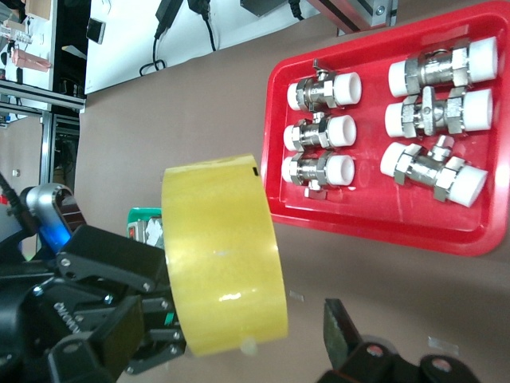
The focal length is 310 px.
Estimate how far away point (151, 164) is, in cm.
85.0
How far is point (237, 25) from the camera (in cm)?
62.6
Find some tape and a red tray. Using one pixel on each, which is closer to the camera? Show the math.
Tape: at (220, 241), depth ≈ 13.2 cm
Red tray: at (378, 209), depth ≈ 41.1 cm
Comparison: 13.2 < 41.1
Closer to the camera: tape
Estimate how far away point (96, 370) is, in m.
0.094
